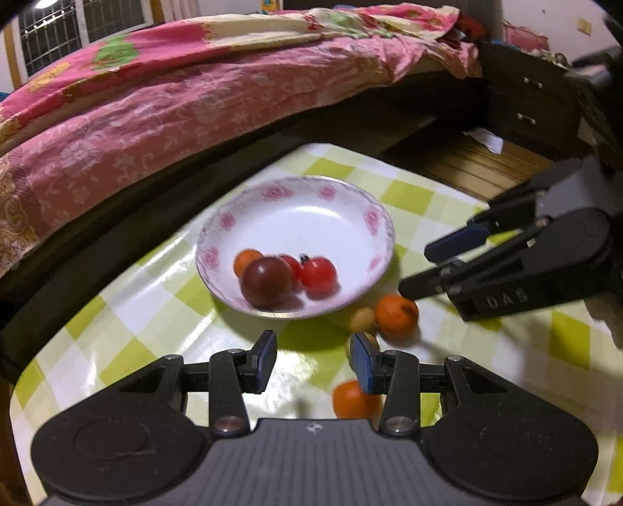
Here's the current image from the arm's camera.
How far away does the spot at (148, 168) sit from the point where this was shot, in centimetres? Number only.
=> 26.9
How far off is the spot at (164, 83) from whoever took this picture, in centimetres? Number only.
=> 26.1
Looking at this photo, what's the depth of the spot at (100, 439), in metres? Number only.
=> 0.043
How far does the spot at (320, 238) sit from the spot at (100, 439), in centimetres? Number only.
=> 26.1
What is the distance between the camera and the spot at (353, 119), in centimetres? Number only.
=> 49.0
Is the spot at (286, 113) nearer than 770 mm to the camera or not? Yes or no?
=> yes
